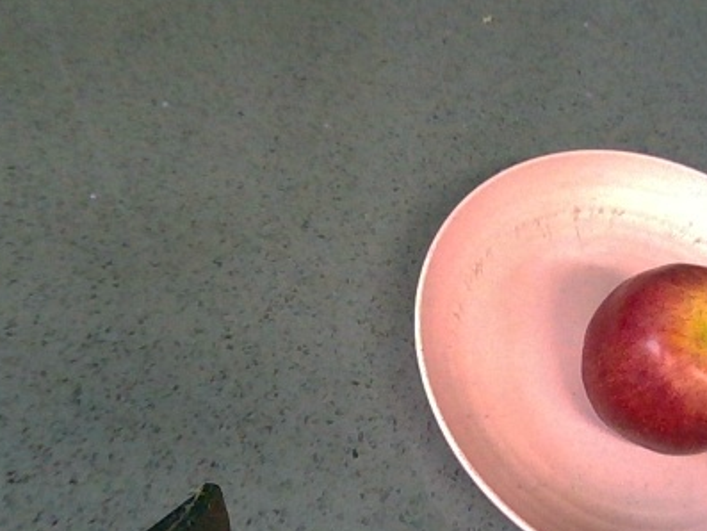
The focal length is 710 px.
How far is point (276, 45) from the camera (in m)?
0.407
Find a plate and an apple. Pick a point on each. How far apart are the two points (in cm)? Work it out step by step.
Plate: pixel (524, 259), depth ~ 35.6 cm
Apple: pixel (682, 348), depth ~ 27.0 cm
Offset across the image ~ 6.9 cm
Depth offset = 35.6 - 27.0 = 8.6 cm
Straight-line distance = sqrt(offset across the image**2 + depth offset**2) = sqrt(6.9**2 + 8.6**2) = 11.0 cm
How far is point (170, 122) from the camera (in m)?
0.366
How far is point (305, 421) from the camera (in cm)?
30.0
